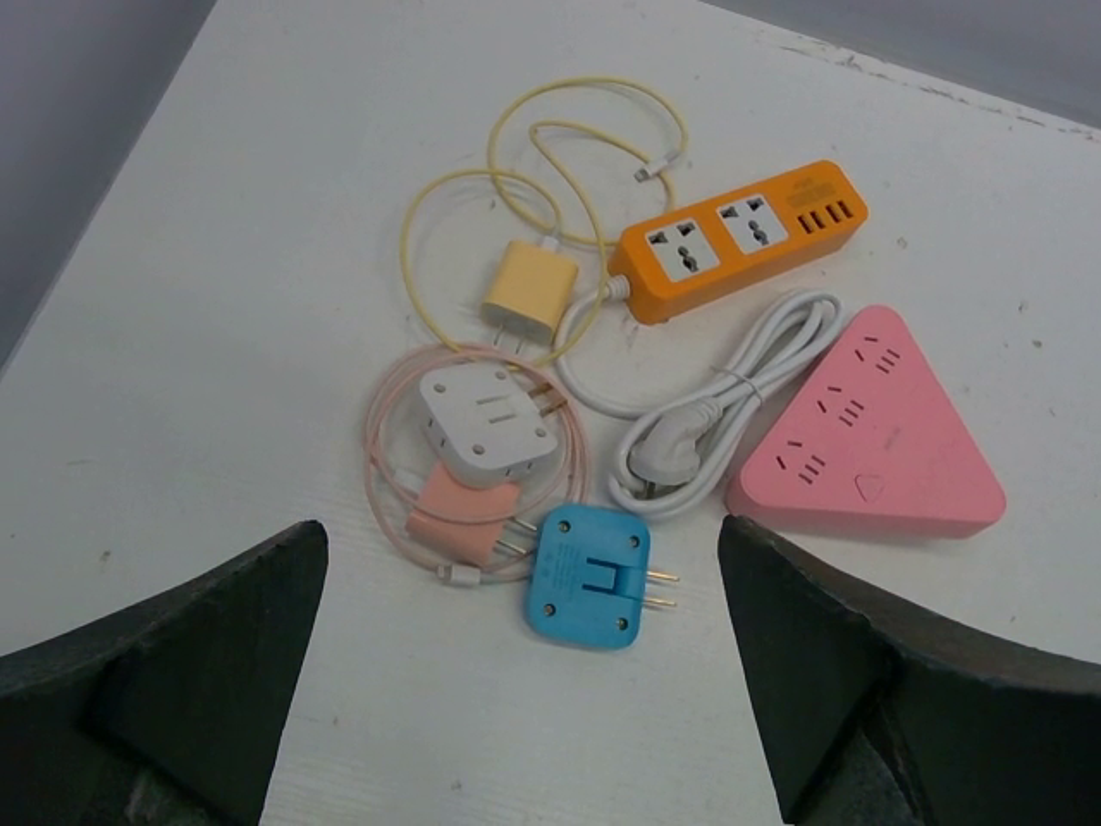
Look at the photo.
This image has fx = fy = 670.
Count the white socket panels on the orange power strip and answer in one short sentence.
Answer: There are two white socket panels on the orange power strip.
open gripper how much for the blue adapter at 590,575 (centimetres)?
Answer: 5.6
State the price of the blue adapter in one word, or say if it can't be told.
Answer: Unknown
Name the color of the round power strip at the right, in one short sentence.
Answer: The power strip at the right is triangular rather than round, and it is pink.
